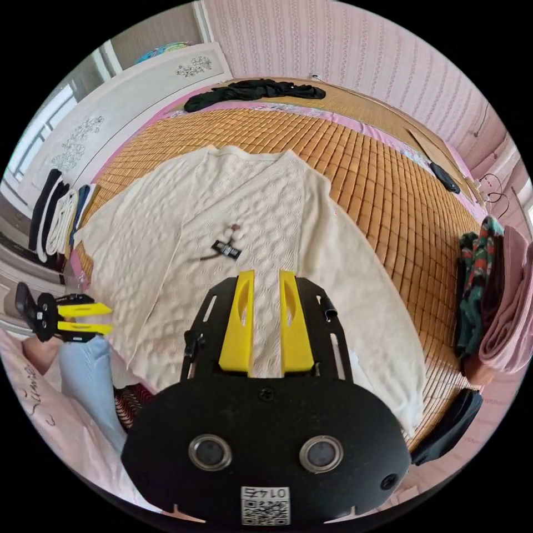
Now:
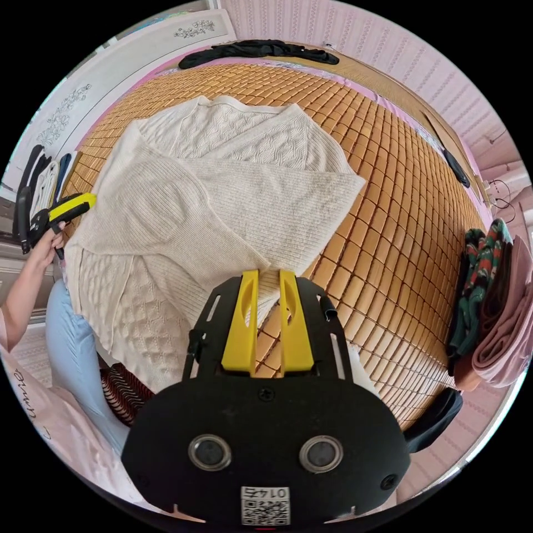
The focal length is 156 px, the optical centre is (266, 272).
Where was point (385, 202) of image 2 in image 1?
[375, 229]
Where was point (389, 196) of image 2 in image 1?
[378, 223]
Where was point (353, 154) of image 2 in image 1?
[343, 191]
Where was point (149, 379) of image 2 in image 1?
hidden
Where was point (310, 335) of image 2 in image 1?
on the gripper
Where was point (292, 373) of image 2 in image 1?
on the gripper
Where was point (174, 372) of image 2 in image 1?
hidden
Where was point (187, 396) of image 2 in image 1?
on the gripper
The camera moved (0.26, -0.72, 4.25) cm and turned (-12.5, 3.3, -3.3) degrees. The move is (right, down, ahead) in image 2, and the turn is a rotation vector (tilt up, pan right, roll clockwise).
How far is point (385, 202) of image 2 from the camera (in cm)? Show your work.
Match in image 1: (375, 229)
Lens distortion: too large to triangulate
Depth ≈ 20.1 cm
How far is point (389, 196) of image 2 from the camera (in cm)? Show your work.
Match in image 1: (378, 223)
Lens distortion: too large to triangulate
Depth ≈ 20.3 cm
